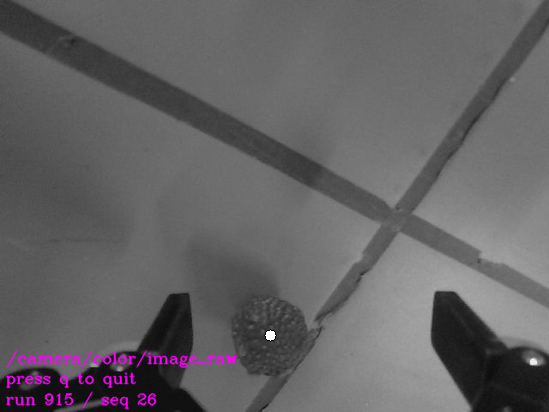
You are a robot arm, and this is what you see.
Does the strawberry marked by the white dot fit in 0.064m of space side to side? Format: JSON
{"value": true}

